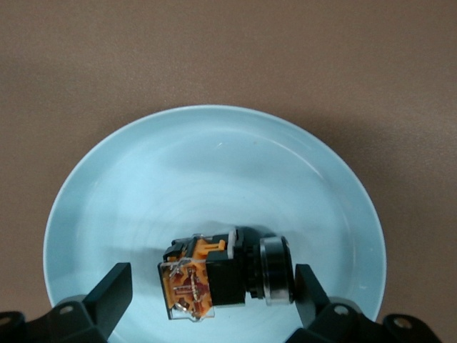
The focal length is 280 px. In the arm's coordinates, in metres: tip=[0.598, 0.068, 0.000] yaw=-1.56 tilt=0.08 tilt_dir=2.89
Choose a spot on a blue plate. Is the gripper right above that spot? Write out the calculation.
Blue plate: at (214, 143)
Going straight down, the gripper lands at: (213, 279)
Offset right in the picture ≈ 0.003 m
Offset up in the picture ≈ 0.080 m
Picture right, in the arm's axes = (cos(yaw), sin(yaw)) = (cos(-1.56), sin(-1.56)) = (0.011, -1.000)
Picture up, in the arm's axes = (-sin(yaw), cos(yaw)) = (1.000, 0.011)
Move = offset right · picture right + offset up · picture up = 0.003 · (0.011, -1.000) + 0.080 · (1.000, 0.011) = (0.080, -0.002) m
New position = tip + move = (0.598, 0.068) + (0.080, -0.002) = (0.678, 0.066) m
Distance to move = √(0.080² + (-0.002)²) = 0.080 m
Lined up (within 0.02 m)? 0.080 ≥ 0.02, so no
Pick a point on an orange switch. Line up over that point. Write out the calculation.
Orange switch: at (225, 276)
Going straight down, the gripper lands at: (213, 279)
Offset right in the picture ≈ 0.008 m
Offset up in the picture ≈ 0.016 m
Picture right, in the arm's axes = (cos(yaw), sin(yaw)) = (cos(-1.56), sin(-1.56)) = (0.011, -1.000)
Picture up, in the arm's axes = (-sin(yaw), cos(yaw)) = (1.000, 0.011)
Move = offset right · picture right + offset up · picture up = 0.008 · (0.011, -1.000) + 0.016 · (1.000, 0.011) = (0.016, -0.008) m
New position = tip + move = (0.598, 0.068) + (0.016, -0.008) = (0.614, 0.060) m
Distance to move = √(0.016² + (-0.008)²) = 0.018 m
Lined up to begin with (within 0.02 m)? 0.018 < 0.02, so yes
